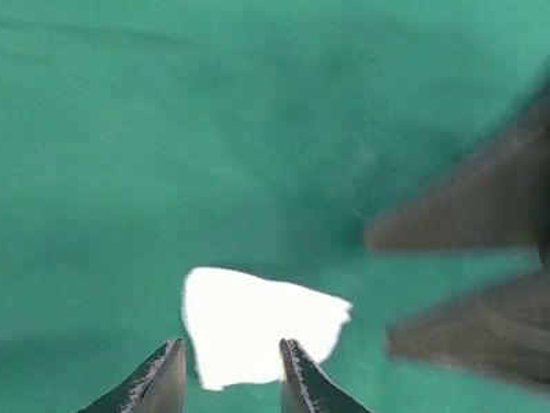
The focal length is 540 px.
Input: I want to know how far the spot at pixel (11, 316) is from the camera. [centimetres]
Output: 18.5
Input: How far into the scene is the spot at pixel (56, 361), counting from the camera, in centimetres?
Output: 19.3
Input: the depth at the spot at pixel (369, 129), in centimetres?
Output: 27.1
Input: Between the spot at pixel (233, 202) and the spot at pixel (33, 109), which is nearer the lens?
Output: spot at pixel (33, 109)
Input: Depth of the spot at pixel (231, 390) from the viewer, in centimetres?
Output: 23.1
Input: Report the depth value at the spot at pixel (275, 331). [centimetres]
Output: 24.3
